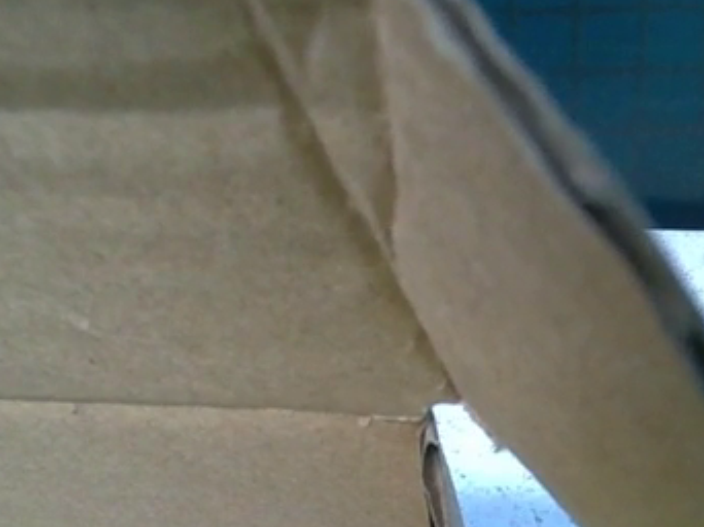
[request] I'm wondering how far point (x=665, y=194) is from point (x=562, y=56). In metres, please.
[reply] 0.108 metres.
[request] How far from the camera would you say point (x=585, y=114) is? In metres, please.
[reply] 0.491 metres.
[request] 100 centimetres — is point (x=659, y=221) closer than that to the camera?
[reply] Yep.
